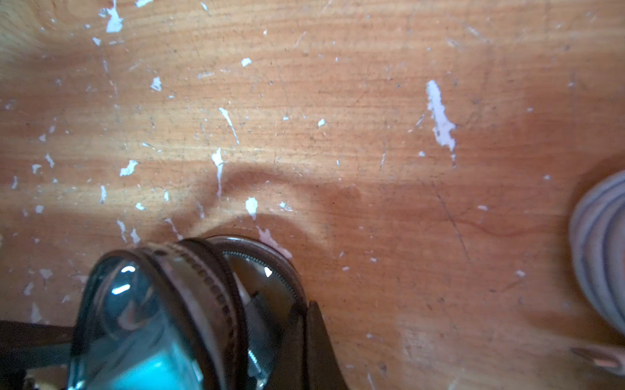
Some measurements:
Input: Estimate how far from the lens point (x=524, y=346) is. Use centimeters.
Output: 8.5 cm
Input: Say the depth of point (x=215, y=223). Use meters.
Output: 0.109 m
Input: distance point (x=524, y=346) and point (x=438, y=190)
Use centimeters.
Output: 6.5 cm
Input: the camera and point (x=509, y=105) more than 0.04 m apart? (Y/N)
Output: Y
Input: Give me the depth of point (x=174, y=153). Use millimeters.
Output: 113 mm
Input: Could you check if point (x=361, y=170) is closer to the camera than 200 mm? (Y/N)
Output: Y
